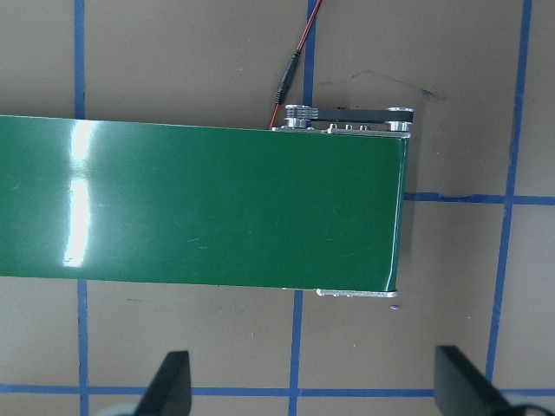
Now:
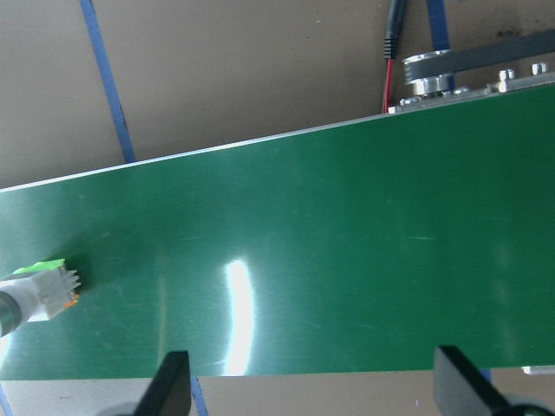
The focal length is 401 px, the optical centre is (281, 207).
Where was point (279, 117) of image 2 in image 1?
[202, 120]
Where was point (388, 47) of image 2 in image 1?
[278, 97]
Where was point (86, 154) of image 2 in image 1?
[42, 109]
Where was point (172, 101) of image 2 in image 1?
[127, 89]
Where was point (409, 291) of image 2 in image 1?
[263, 236]
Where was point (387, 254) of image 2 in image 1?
[255, 211]
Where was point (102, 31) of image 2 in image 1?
[86, 26]
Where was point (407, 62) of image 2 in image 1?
[286, 107]
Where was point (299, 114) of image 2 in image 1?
[215, 122]
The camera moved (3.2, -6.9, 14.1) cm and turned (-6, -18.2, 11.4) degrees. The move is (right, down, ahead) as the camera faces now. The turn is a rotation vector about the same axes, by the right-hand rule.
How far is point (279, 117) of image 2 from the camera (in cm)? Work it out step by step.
Same point in image 1: (202, 120)
Lens distortion: small
Corrected for the turn = (202, 120) rotated by (6, 18.2, -11.4) degrees = (309, 82)
Shift in y = 82 - 117 = -35 px
Pixels from centre = 82 - 207 = -125 px
Depth = (focal length · move down - pixels from centre · move ahead) / shift = (401 · (-6.9) - (-125) · 14.1) / (-35) = (-2766.9 - (-1762.5)) / (-35) = -1004.4 / (-35) = 28.7 cm
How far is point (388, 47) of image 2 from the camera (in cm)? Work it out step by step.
Same point in image 1: (278, 97)
Lens distortion: small
Corrected for the turn = (278, 97) rotated by (6, 18.2, -11.4) degrees = (382, 34)
Shift in y = 34 - 47 = -13 px
Pixels from centre = 34 - 207 = -173 px
Depth = (focal length · move down - pixels from centre · move ahead) / shift = (401 · (-6.9) - (-173) · 14.1) / (-13) = (-2766.9 - (-2439.3)) / (-13) = -327.6 / (-13) = 25.2 cm
